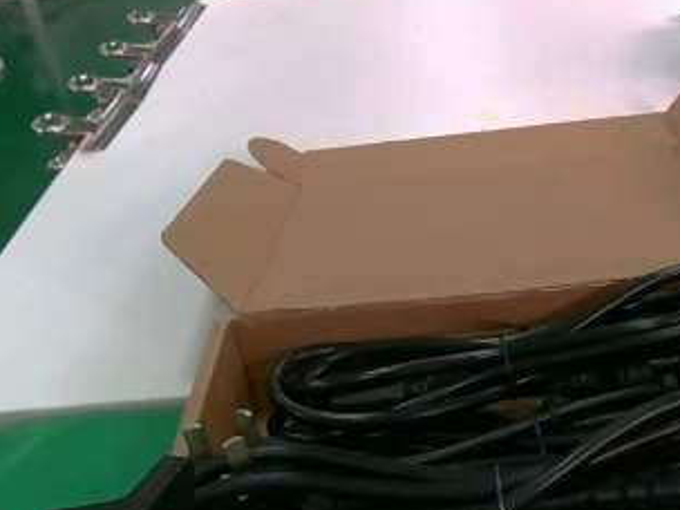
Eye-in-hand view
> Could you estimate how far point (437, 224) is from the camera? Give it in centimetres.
45.5 cm
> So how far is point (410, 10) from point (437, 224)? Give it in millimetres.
418 mm
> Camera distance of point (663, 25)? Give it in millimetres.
687 mm
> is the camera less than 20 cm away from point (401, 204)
no
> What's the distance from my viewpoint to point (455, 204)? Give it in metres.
0.470 m
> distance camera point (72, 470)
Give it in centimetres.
40.0 cm
